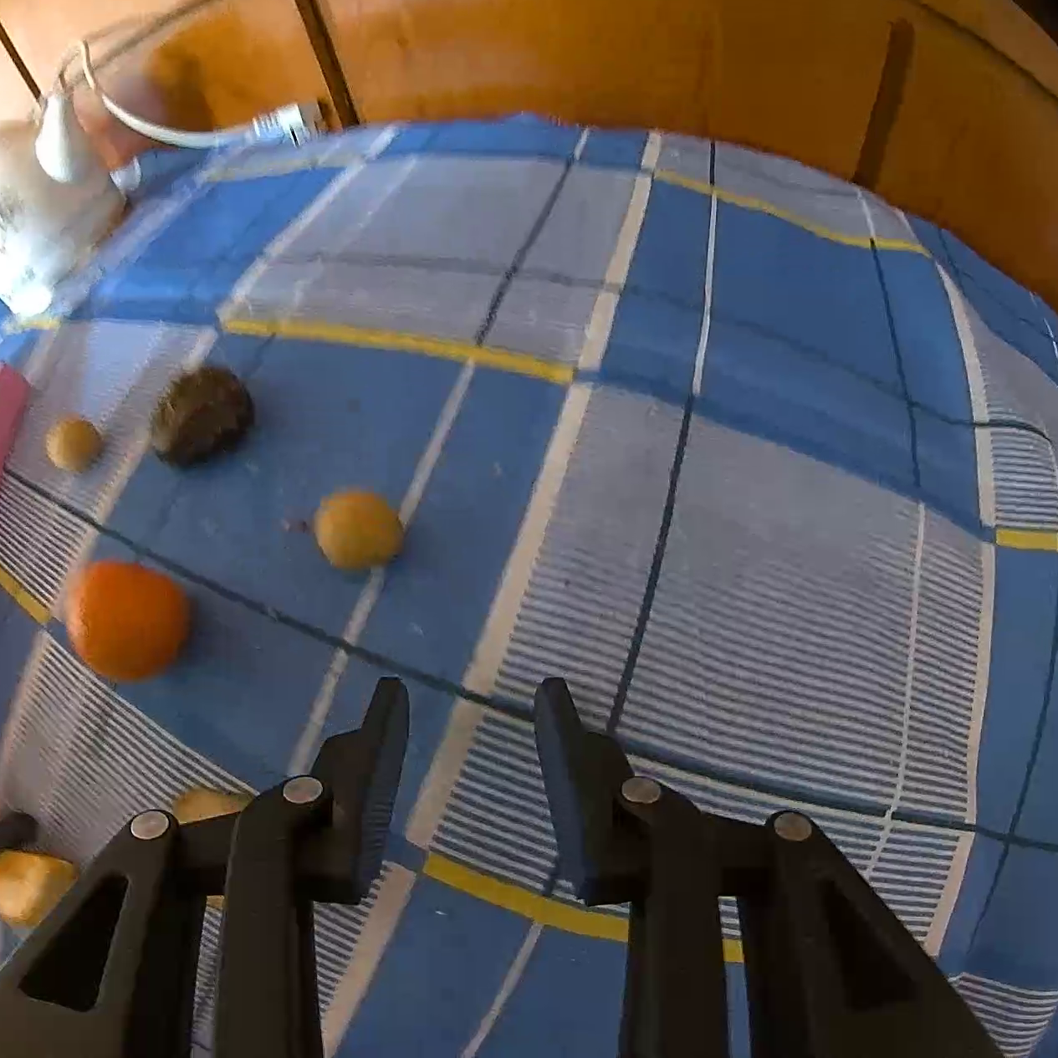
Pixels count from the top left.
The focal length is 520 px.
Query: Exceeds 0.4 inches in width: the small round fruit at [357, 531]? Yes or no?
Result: yes
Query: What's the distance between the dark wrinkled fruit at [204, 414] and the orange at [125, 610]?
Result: 3.0 inches
